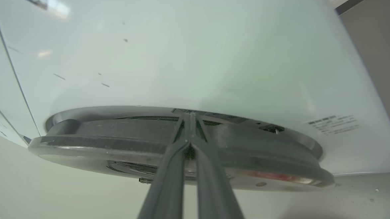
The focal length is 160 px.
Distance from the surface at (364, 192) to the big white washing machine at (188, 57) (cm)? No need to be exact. About 64 centimeters
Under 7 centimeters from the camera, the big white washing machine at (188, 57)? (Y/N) N
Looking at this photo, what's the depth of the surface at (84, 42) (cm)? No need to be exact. About 9 centimeters
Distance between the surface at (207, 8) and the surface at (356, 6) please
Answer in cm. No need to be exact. About 88 centimeters
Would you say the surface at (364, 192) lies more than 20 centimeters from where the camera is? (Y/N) Y
